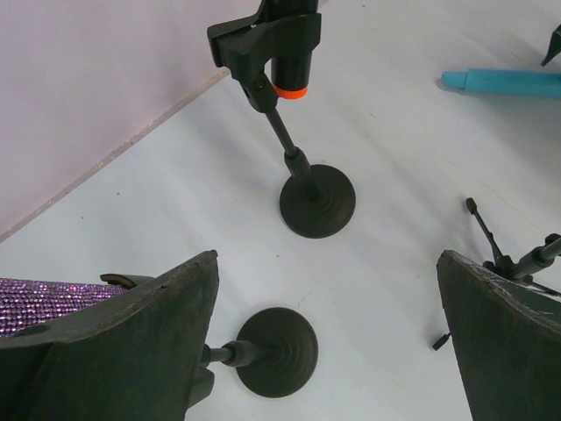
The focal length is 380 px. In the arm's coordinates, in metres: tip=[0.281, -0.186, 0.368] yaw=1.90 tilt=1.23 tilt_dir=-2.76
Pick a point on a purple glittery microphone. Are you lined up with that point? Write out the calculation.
Purple glittery microphone: pixel (12, 304)
Where the gripper would land if it went straight down: (378, 323)
Gap right in the image: about -0.127 m
Gap up in the image: about -0.017 m, after correcting for the viewing angle (in raw pixels, the point is above the landing spot)
Image right, in the arm's axes = (cos(yaw), sin(yaw)) = (cos(1.90), sin(1.90)) = (-0.323, 0.946)
Image up, in the arm's axes = (-sin(yaw), cos(yaw)) = (-0.946, -0.323)
Move = gap right * image right + gap up * image up = -0.127 * (-0.323, 0.946) + (-0.017) * (-0.946, -0.323) = (0.057, -0.115) m
Goal = tip + move = (0.281, -0.186) + (0.057, -0.115) = (0.338, -0.301) m
Distance to move = sqrt(0.057^2 + (-0.115)^2) = 0.128 m
Lined up (within 0.02 m)? 0.128 >= 0.02, so no
